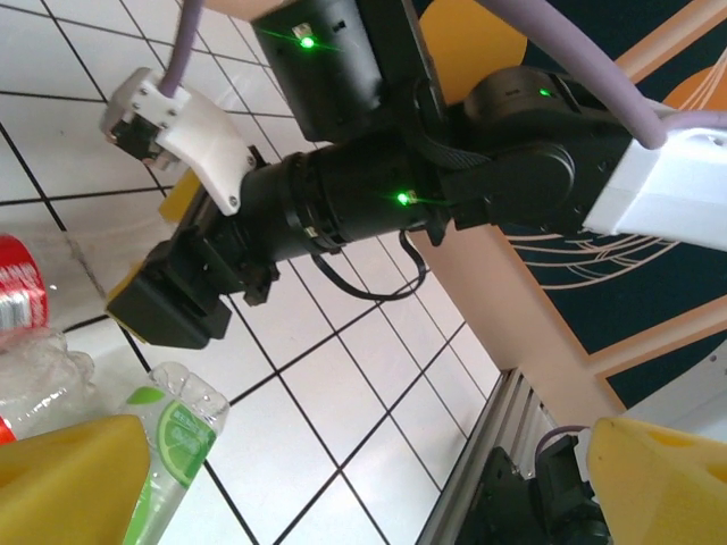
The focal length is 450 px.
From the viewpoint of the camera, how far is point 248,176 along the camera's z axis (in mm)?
255

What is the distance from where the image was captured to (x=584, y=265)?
68.1 centimetres

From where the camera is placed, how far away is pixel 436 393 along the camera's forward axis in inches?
21.89

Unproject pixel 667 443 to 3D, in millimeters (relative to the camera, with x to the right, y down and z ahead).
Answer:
(53, 29, 77)

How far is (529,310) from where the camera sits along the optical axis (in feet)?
2.414

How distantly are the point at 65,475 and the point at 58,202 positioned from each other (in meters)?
0.330

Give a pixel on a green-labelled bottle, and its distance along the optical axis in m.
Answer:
[170, 437], 0.247 m

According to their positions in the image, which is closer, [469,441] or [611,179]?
[611,179]

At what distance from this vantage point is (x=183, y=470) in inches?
9.63

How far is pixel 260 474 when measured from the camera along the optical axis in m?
0.335

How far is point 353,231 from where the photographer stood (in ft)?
0.794

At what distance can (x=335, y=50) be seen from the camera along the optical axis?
18.6 cm

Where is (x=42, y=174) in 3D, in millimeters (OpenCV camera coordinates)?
(-241, -76, 336)

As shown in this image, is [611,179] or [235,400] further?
[235,400]

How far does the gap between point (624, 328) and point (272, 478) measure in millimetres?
581

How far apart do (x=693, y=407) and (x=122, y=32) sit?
64.1 centimetres

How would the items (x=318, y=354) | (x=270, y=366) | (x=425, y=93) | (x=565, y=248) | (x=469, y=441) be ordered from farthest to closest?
1. (x=565, y=248)
2. (x=469, y=441)
3. (x=318, y=354)
4. (x=270, y=366)
5. (x=425, y=93)

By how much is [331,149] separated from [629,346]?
0.638 metres
